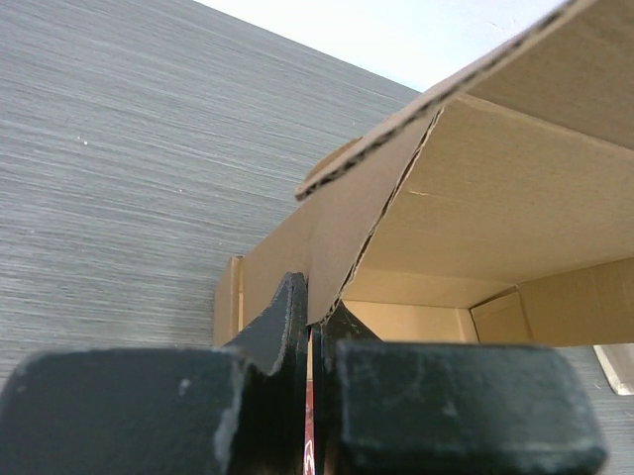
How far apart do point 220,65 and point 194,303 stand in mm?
254

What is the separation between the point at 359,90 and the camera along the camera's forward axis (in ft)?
1.579

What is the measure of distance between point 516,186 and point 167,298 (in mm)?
228

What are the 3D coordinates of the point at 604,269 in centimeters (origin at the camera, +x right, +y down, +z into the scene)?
(20.3, 2.1, 27.3)

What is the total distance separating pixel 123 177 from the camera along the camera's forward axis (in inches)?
11.75

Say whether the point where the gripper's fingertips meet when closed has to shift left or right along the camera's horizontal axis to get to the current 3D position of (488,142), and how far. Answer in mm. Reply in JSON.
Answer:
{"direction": "right", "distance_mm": 58}

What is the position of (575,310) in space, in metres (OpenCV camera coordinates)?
(0.194, 0.053, 0.291)

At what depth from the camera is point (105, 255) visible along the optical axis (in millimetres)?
267

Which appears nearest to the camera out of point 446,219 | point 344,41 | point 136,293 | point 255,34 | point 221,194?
point 446,219

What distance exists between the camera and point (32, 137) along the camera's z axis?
0.925ft

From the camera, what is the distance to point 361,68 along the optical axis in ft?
1.654

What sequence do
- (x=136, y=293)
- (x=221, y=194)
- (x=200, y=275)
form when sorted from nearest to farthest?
1. (x=136, y=293)
2. (x=200, y=275)
3. (x=221, y=194)

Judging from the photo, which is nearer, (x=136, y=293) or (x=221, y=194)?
(x=136, y=293)

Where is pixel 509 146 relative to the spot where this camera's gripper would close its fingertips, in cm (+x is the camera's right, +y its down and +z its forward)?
(6.6, -4.8, -2.4)

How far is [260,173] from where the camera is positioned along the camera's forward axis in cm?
35.7

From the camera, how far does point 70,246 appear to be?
0.853ft

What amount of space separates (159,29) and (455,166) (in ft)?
1.214

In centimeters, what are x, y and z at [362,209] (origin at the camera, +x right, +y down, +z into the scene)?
(1.2, -0.8, 10.7)

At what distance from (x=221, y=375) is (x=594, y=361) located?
1.761 feet

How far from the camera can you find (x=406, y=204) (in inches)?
6.67

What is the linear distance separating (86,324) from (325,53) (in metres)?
0.406

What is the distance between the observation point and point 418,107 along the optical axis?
0.101 metres

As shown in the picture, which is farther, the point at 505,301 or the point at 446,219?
the point at 505,301

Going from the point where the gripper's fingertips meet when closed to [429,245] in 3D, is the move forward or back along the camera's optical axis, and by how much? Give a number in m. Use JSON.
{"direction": "forward", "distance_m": 0.077}

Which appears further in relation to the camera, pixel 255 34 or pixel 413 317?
pixel 255 34

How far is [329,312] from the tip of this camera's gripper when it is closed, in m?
0.047

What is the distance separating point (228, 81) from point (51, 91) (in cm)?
15.5
